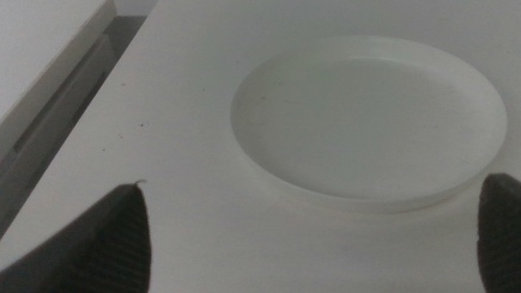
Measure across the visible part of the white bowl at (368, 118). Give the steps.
Real size ~ 18.5 cm
Edge pixels: (241, 85), (497, 151)
Apparent size = sqrt((497 - 241)**2 + (151 - 85)**2) = 264 px
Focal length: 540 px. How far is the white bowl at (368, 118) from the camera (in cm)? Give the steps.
Depth = focal length * real size / apparent size = 540 * 18.5 / 264 = 37.8 cm
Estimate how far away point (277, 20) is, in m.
0.522
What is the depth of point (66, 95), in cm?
47.1
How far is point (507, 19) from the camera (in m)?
0.502
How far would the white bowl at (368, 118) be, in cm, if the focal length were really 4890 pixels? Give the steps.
Depth = focal length * real size / apparent size = 4890 * 18.5 / 264 = 342.7 cm
